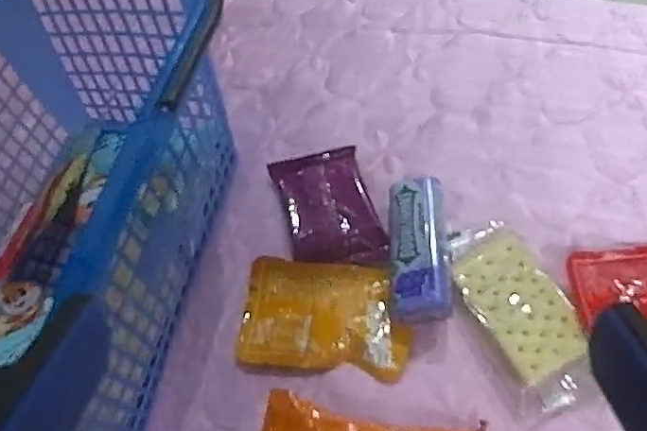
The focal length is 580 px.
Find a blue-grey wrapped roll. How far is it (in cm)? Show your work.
Pixel: (419, 252)
Edge pixels: (389, 251), (448, 249)
Span in the image = sqrt((448 - 389)^2 + (251 - 249)^2) = 59 px
Actual span: about 2.9 cm
Depth = focal length * actual span / span in the image = 580 * 2.9 / 59 = 28.5 cm
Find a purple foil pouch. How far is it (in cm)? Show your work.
Pixel: (327, 205)
Edge pixels: (286, 226), (371, 202)
Span in the image = sqrt((371 - 286)^2 + (226 - 202)^2) = 88 px
Actual span: about 4.9 cm
Depth = focal length * actual span / span in the image = 580 * 4.9 / 88 = 32.3 cm
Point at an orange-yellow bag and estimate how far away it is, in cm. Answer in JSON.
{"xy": [313, 314], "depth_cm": 28.4}
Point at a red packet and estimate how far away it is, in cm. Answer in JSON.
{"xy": [644, 281], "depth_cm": 26.7}
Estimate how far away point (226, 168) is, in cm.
34.2
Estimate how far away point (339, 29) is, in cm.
41.6
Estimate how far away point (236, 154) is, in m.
0.355
